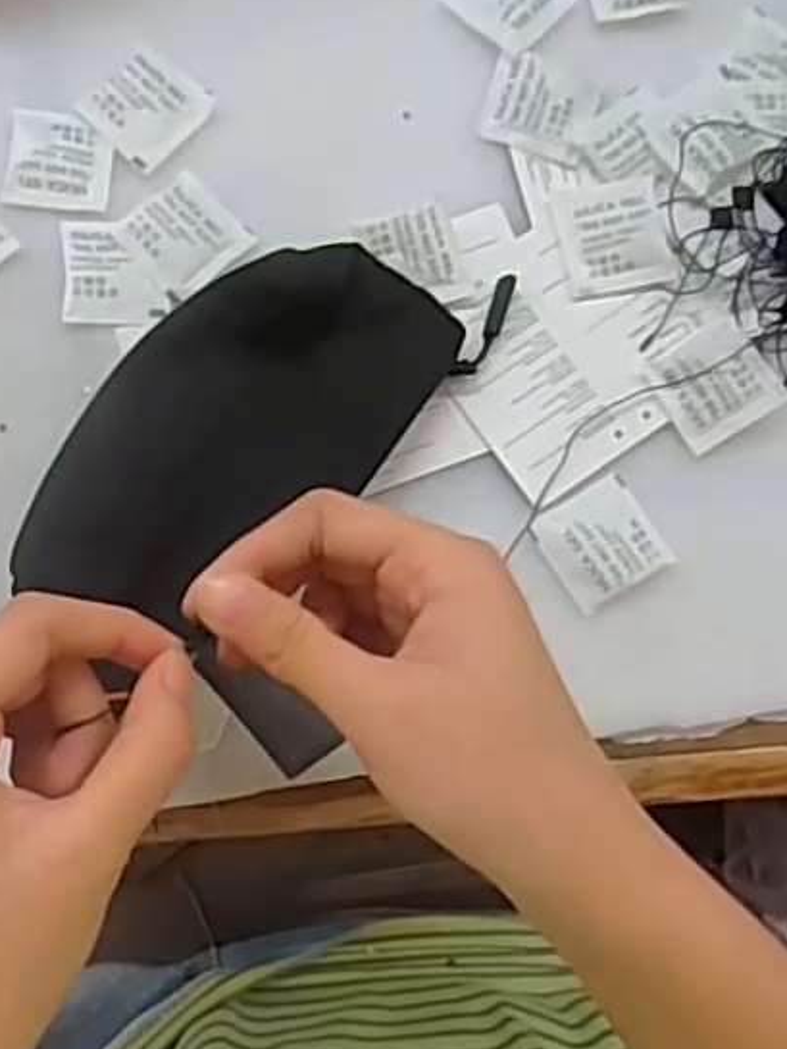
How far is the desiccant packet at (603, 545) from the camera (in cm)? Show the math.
Opposite edges: (554, 576), (649, 518)
Actual span ≈ 4.0 cm
Span in the image = sqrt((649 - 554)^2 + (576 - 518)^2) = 111 px
Focal length ≈ 1100 px
Distance from the camera = focal length * actual span / span in the image = 1100 * 4.0 / 111 = 39.6 cm
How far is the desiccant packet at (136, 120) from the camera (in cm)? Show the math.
Opposite edges: (115, 152), (192, 78)
Actual span ≈ 4.1 cm
Span in the image = sqrt((192 - 115)^2 + (152 - 78)^2) = 107 px
Distance from the camera = focal length * actual span / span in the image = 1100 * 4.1 / 107 = 42.1 cm
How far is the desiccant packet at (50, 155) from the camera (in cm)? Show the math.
Opposite edges: (6, 161), (112, 161)
Actual span ≈ 4.0 cm
Span in the image = 112 - 6 = 106 px
Distance from the camera = focal length * actual span / span in the image = 1100 * 4.0 / 106 = 41.5 cm
